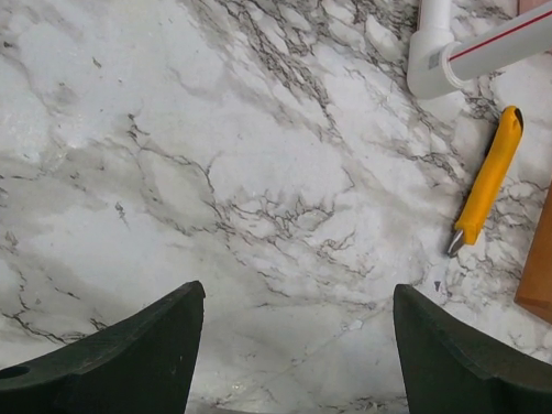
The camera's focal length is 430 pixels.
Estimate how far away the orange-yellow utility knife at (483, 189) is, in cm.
37.7
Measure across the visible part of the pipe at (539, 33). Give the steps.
Actual size ≈ 2.4 cm
Edge pixels: (530, 11), (546, 50)
Size in the image = √((546 − 530)² + (50 − 11)²) = 42 px
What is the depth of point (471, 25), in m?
0.378
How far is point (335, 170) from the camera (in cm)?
31.6
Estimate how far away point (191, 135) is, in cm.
26.6
